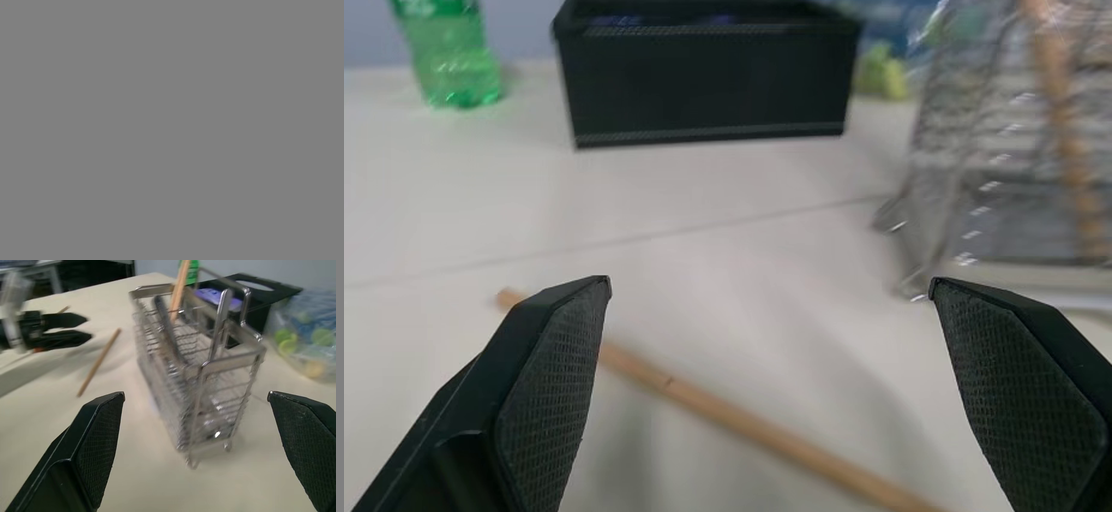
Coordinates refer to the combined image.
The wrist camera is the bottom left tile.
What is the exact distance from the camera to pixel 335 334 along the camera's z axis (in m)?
0.374

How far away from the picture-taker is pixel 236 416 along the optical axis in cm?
24.2

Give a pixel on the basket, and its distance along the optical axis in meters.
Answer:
(199, 365), 0.166 meters

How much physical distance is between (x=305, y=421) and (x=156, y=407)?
0.864ft

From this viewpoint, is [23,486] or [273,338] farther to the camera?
[273,338]

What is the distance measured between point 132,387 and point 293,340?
332mm

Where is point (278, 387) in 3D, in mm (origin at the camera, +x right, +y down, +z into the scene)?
(206, 2, 373)

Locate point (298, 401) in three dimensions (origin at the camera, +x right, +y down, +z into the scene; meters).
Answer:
(0.052, 0.006, 0.079)

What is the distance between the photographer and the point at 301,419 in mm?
76

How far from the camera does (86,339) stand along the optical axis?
38.0 cm

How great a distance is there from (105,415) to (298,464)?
2.96 inches

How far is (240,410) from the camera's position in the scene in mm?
233

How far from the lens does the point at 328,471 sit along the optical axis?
0.064 metres

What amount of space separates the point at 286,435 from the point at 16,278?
14.77 inches

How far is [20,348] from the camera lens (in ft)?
1.086

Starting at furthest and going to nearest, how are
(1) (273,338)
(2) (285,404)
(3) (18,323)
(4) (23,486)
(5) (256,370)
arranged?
(1) (273,338), (3) (18,323), (5) (256,370), (2) (285,404), (4) (23,486)

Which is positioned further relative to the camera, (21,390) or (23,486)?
(21,390)

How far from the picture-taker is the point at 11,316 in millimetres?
310
